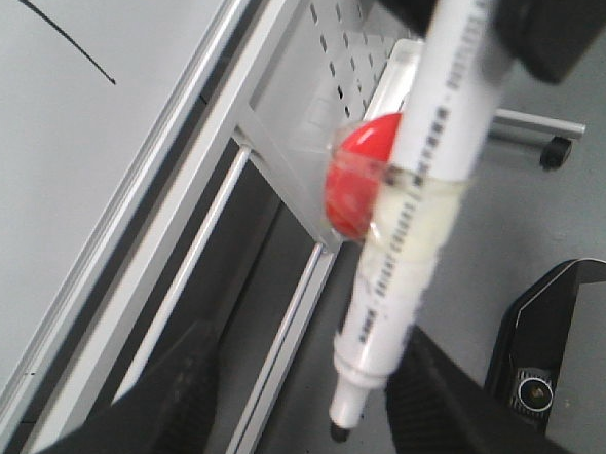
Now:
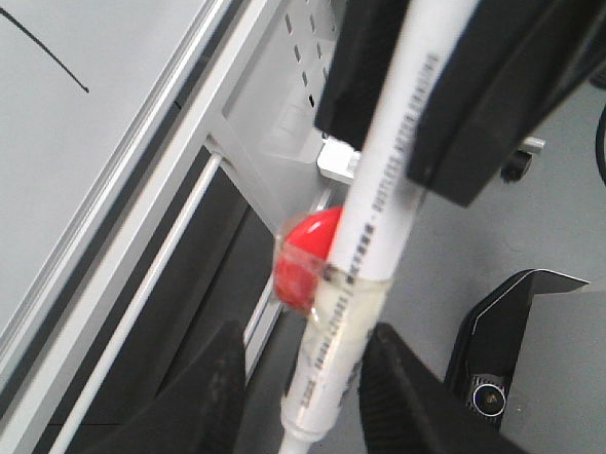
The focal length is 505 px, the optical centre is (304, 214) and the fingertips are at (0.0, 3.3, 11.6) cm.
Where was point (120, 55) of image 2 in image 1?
[145, 48]
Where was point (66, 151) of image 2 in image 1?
[95, 145]
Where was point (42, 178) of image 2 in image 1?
[72, 173]
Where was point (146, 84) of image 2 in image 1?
[170, 81]
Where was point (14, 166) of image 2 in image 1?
[44, 162]
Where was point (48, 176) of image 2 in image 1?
[78, 170]
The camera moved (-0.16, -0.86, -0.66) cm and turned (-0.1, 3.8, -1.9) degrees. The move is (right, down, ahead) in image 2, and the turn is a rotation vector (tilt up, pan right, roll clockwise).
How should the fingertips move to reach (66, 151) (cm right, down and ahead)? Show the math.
Same point in image 1: (95, 145)
Lens distortion: small
Corrected for the turn = (95, 145) rotated by (0.1, -3.8, 1.9) degrees = (57, 134)
Shift in y = 134 − 151 = -17 px
Pixels from centre = 134 − 214 = -80 px
Depth = (focal length × move down − pixels from centre × move ahead) ÷ shift = (505 × (-0.86) − (-80) × (-0.66)) ÷ (-17) = (-434.3 − 52.8) ÷ (-17) = -487.1 ÷ (-17) = 28.7 cm
Right of the camera ≈ -13.3 cm
Down from the camera ≈ -3.5 cm
Offset = (right, down, depth) − fingertips = (-13.3, -3.5, 28.7) − (0.0, 3.3, 11.6) = (-13.3, -6.8, 17.1) cm
Between the fingers? no
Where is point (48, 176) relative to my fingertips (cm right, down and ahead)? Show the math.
Same point in image 1: (78, 170)
Lens distortion: small
Corrected for the turn = (78, 170) rotated by (0.1, -3.8, 1.9) degrees = (38, 159)
Shift in y = 159 − 176 = -17 px
Pixels from centre = 159 − 214 = -55 px
Depth = (focal length × move down − pixels from centre × move ahead) ÷ shift = (505 × (-0.86) − (-55) × (-0.66)) ÷ (-17) = (-434.3 − 36.3) ÷ (-17) = -470.6 ÷ (-17) = 27.7 cm
Right of the camera ≈ -13.8 cm
Down from the camera ≈ -2.1 cm
Offset = (right, down, depth) − fingertips = (-13.8, -2.1, 27.7) − (0.0, 3.3, 11.6) = (-13.8, -5.4, 16.1) cm
Between the fingers? no
